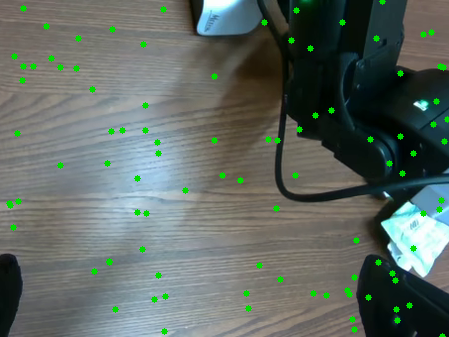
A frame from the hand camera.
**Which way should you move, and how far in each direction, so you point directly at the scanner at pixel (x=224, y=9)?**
right by 5.0 cm / up by 6.4 cm

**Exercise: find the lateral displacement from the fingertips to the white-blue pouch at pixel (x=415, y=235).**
right by 29.6 cm

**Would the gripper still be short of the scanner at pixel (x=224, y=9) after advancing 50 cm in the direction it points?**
no

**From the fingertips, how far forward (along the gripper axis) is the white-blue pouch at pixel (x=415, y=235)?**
around 25.3 cm

